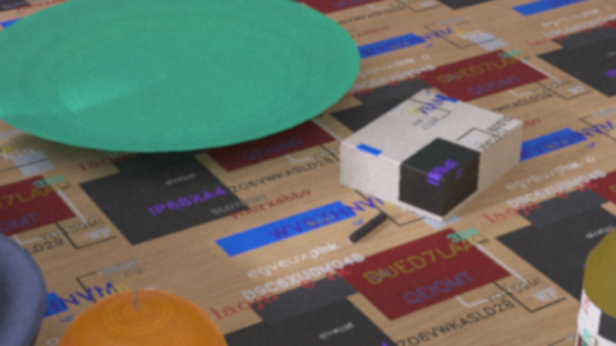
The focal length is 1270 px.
Operator: Can you see whether the point at (18, 286) or the box at pixel (431, 155) is farther from the camera?
Robot: Farther: the box at pixel (431, 155)
Operator: Can you see whether the point at (583, 340) or the point at (607, 118) is farther from the camera?
Robot: Farther: the point at (607, 118)
Operator: Can you see whether the point at (79, 318) or the plate at pixel (165, 68) is farther from the camera?
Robot: Farther: the plate at pixel (165, 68)
Operator: Can you see whether the point at (38, 192) or the point at (130, 4) is farther from the camera?
Robot: Farther: the point at (130, 4)
Operator: What distance separates the point at (54, 110) from the camera?
Robot: Around 83.1 cm.
Operator: How much distance lies between the point at (130, 4) and the point at (79, 318), point to point?
Robot: ~46.5 cm
